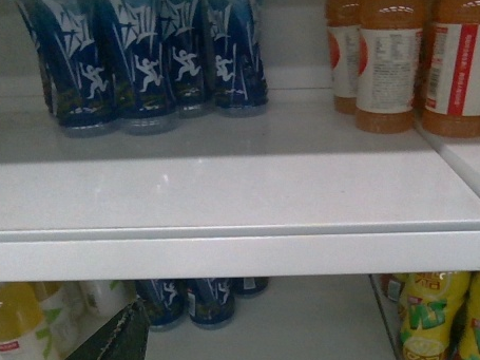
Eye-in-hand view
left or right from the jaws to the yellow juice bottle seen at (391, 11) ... right
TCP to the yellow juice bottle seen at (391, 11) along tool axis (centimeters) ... 37.3
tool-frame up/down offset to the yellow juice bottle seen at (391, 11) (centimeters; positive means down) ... -4.1
